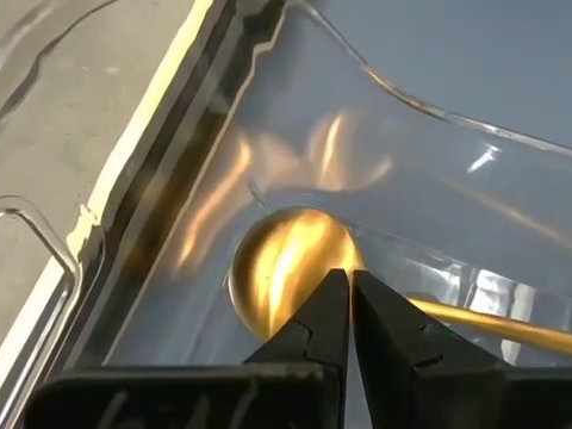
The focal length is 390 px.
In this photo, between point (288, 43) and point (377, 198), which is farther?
point (288, 43)

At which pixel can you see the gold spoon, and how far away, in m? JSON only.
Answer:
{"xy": [277, 268], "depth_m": 0.137}

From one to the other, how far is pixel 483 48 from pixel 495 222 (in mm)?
75

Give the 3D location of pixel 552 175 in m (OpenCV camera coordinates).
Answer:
(0.102, -0.015, 0.140)

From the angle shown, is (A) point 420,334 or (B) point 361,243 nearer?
(A) point 420,334

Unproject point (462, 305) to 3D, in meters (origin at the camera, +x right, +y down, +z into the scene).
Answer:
(0.064, 0.033, 0.134)

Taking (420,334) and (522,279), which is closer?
(420,334)

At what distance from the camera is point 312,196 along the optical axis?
15.0 cm

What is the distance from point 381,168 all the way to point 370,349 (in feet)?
0.282

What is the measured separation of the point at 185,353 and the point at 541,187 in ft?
0.486

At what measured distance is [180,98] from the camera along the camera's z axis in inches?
6.14

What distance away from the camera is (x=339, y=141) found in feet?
0.509

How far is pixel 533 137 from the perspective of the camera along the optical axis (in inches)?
5.70

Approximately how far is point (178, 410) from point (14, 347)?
14.4cm

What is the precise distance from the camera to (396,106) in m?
0.155

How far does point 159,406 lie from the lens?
0.036m

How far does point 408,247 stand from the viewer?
14.1cm

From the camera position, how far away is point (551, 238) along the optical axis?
0.135 metres
